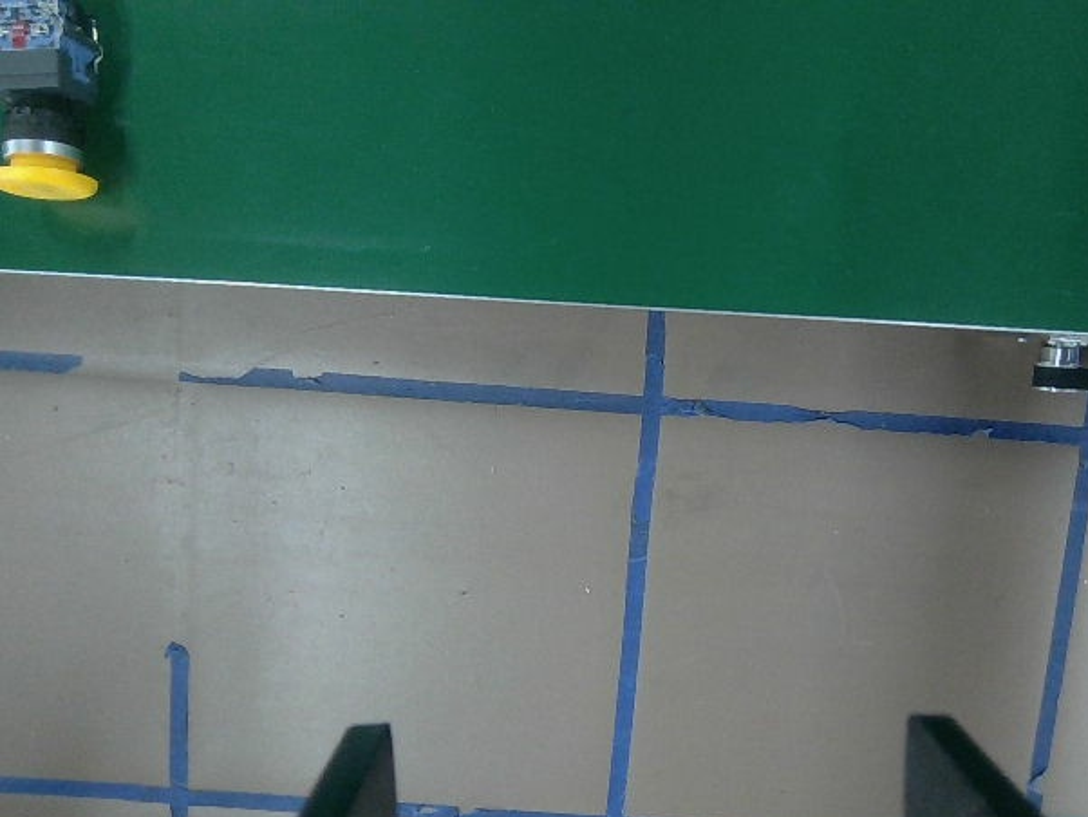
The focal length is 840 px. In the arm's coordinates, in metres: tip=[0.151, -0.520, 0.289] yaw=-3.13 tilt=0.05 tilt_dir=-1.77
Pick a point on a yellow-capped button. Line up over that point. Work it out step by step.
Yellow-capped button: pixel (38, 176)
Spot straight below the gripper: (600, 509)
Offset right in the picture ~ -0.228 m
Offset up in the picture ~ 0.157 m
Picture right, in the arm's axes = (cos(yaw), sin(yaw)) = (cos(-3.13), sin(-3.13)) = (-1.000, -0.012)
Picture up, in the arm's axes = (-sin(yaw), cos(yaw)) = (0.012, -1.000)
Move = offset right * picture right + offset up * picture up = -0.228 * (-1.000, -0.012) + 0.157 * (0.012, -1.000) = (0.230, -0.154) m
Target = tip + move = (0.151, -0.520) + (0.230, -0.154) = (0.381, -0.674) m
Distance to move = sqrt(0.230**2 + (-0.154)**2) = 0.277 m
Lined up to begin with (within 0.02 m)? 0.277 >= 0.02, so no
